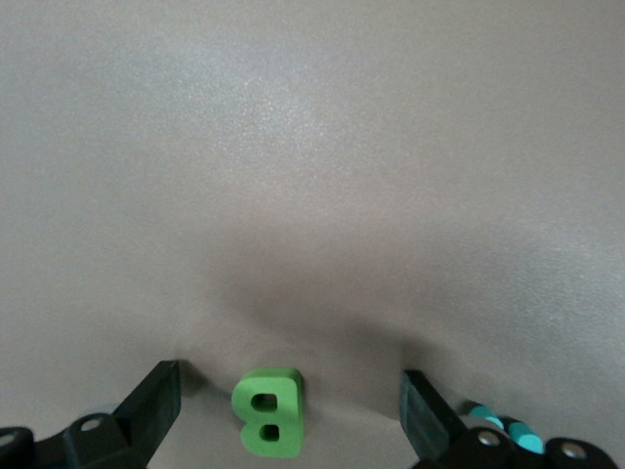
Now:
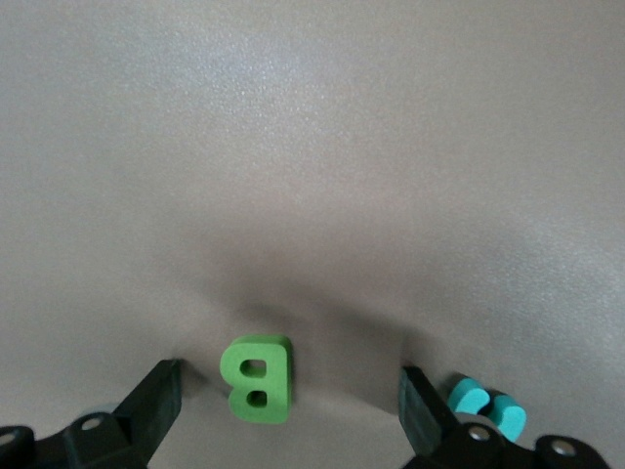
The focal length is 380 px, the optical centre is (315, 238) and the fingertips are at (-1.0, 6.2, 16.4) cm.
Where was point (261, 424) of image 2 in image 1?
[274, 458]
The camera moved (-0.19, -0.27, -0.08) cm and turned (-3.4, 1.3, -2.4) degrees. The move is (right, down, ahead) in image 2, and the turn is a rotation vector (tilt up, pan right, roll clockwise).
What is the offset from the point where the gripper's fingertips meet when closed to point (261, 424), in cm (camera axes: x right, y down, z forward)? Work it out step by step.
Match in image 1: (274, 458)
Lens distortion: small
With the camera's turn undone = (274, 458) rotated by (3.4, -1.3, 2.4) degrees = (258, 427)
Parallax in x = 258 - 261 = -3 px, too small to triangulate
Estimated depth: about 14.7 cm
Right of the camera = (x - centre x) * depth / focal length = (261 - 315) * 14.7 / 380 = -2.1 cm
Down from the camera = (y - centre y) * depth / focal length = (424 - 238) * 14.7 / 380 = 7.2 cm
Offset = (right, down, depth) - fingertips = (-2.1, 7.2, 14.7) - (-1.0, 6.2, 16.4) = (-1.1, 1.0, -1.7) cm
Between the fingers? yes
